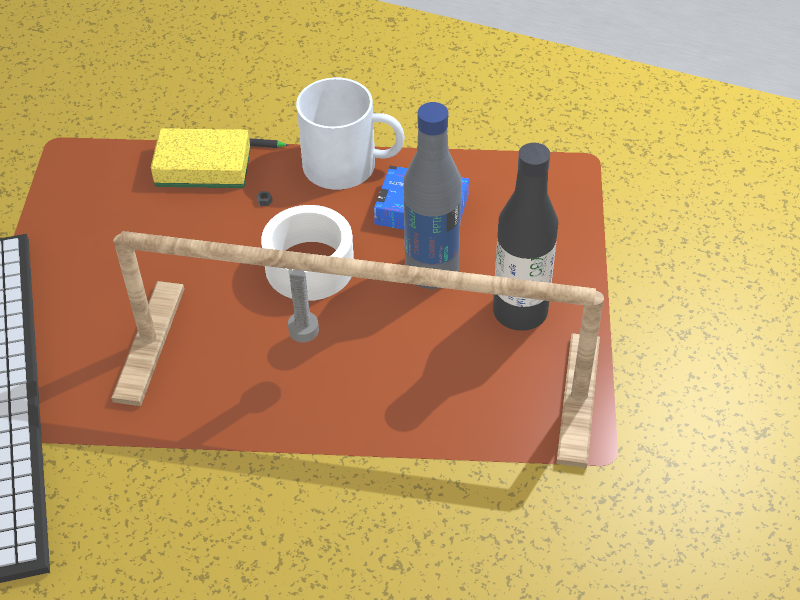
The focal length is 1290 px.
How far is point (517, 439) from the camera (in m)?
1.287
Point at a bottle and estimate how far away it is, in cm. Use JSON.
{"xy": [526, 239], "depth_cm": 126.9}
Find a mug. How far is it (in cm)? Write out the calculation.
Location: (345, 144)
Edge pixels: (300, 93), (372, 171)
Apparent span = √((372 - 300)² + (171 - 93)²) = 106 px
True span ≈ 12.4 cm
Depth = focal length × true span / apparent span = 1290 × 12.4 / 106 = 150.9 cm
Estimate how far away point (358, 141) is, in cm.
147.1
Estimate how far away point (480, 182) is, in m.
1.522
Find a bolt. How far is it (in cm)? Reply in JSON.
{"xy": [302, 317], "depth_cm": 127.5}
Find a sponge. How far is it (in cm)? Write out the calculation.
Location: (201, 158)
Edge pixels: (153, 157), (248, 159)
Apparent span = √((248 - 153)² + (159 - 157)²) = 95 px
True span ≈ 11.2 cm
Depth = focal length × true span / apparent span = 1290 × 11.2 / 95 = 152.1 cm
